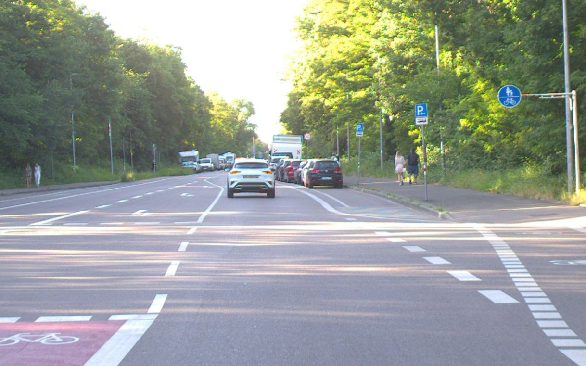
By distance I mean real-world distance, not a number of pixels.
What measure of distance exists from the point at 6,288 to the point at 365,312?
5136 mm

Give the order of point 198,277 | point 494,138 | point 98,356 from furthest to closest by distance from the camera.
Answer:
point 494,138 > point 198,277 > point 98,356

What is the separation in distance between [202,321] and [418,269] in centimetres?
638

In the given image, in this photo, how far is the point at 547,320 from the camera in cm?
1467

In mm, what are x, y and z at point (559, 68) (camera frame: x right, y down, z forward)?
(8425, -3606, 51901)

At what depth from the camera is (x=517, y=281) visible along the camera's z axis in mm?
18943

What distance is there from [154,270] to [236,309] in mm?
5416

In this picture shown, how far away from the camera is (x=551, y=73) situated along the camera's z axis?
49925mm

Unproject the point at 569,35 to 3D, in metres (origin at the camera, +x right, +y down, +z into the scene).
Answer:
(8.36, -4.43, 49.72)

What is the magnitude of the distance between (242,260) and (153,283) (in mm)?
3887

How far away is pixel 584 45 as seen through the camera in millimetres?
46413

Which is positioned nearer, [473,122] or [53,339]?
[53,339]

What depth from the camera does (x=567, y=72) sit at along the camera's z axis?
163 feet

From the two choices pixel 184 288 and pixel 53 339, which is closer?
pixel 53 339

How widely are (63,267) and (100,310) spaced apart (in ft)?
22.0

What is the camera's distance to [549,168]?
58.7 m

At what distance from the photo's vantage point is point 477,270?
20543mm

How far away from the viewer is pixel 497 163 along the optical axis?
70423 mm

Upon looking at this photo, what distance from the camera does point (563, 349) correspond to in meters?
12.7

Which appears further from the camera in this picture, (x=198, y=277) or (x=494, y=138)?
(x=494, y=138)

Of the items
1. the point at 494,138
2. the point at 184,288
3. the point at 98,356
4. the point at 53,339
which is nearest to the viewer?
the point at 98,356

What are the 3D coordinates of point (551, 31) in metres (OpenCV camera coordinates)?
(7.80, -4.56, 49.56)

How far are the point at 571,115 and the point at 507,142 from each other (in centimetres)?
1175
